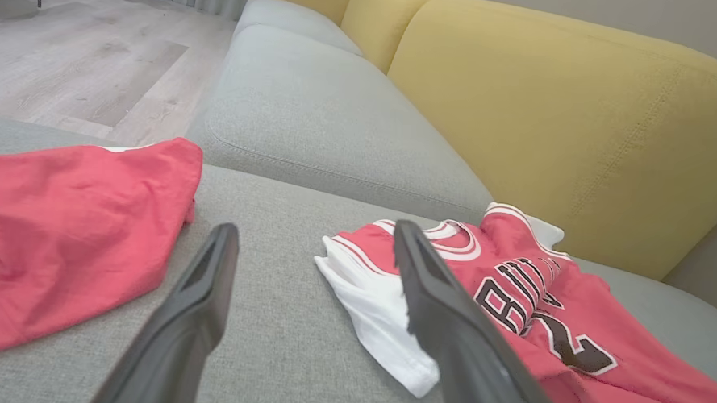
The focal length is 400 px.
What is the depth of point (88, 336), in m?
0.208
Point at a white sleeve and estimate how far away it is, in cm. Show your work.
Position in the image: (368, 290)
Edges: (349, 255), (426, 393)
Span in pixels = √((426 − 349)² + (393 − 255)²) = 158 px
Physical span ≈ 10.4 cm
Distance from the camera = focal length × physical span ÷ span in pixels = 400 × 10.4 ÷ 158 = 26.3 cm
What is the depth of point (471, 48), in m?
1.020
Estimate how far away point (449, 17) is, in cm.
120.2
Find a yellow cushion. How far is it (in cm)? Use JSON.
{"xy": [608, 129], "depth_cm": 59.3}
